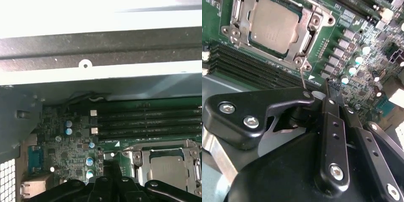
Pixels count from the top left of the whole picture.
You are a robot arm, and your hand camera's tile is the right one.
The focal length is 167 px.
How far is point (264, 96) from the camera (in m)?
0.090
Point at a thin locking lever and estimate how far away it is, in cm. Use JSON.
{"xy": [302, 79], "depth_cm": 19.8}
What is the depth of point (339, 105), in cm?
12.9
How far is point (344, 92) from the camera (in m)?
0.208
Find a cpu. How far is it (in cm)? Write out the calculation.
Position in the image: (274, 25)
Opposite edges: (253, 18), (295, 34)
Span in pixels = √((295 - 253)² + (34 - 18)²) = 45 px
Physical span ≈ 4.2 cm
Depth = focal length × physical span / span in pixels = 167 × 4.2 / 45 = 15.6 cm
